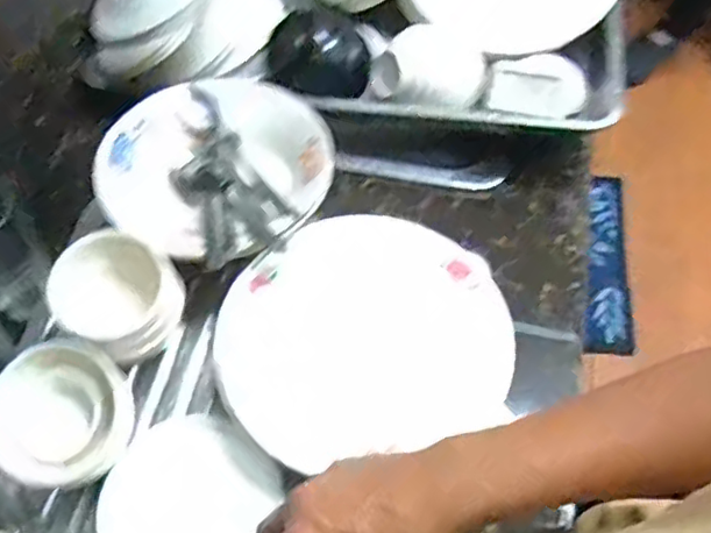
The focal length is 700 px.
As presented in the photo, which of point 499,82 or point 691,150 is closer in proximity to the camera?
point 499,82

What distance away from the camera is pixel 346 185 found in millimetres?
756

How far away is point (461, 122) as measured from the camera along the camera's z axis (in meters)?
0.742

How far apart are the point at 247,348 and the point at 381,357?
11.6 centimetres

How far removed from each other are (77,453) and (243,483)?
138 millimetres

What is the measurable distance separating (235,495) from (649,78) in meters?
1.634

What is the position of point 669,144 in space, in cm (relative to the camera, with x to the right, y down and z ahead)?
(83.1, -32.1, 188.5)

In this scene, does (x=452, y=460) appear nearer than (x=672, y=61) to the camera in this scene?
Yes

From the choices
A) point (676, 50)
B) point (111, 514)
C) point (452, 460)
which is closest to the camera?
point (452, 460)

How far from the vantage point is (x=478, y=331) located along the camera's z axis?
2.001 feet

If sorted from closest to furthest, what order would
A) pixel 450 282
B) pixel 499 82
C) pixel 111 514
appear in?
pixel 111 514, pixel 450 282, pixel 499 82

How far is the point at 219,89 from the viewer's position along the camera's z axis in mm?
746

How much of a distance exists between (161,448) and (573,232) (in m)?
0.459

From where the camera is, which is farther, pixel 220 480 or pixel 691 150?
pixel 691 150

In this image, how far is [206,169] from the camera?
27.66 inches

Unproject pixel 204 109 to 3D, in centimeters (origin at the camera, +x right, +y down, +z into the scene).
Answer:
(-15.8, -16.3, 73.3)

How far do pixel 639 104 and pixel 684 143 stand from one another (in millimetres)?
158

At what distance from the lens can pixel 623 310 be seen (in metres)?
1.573

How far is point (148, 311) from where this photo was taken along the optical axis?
1.991ft

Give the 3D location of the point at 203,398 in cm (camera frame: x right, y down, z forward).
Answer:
(-13.5, 11.7, 61.5)

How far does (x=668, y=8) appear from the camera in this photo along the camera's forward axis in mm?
1653

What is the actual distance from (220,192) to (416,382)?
0.863ft

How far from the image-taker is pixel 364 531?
0.399 metres
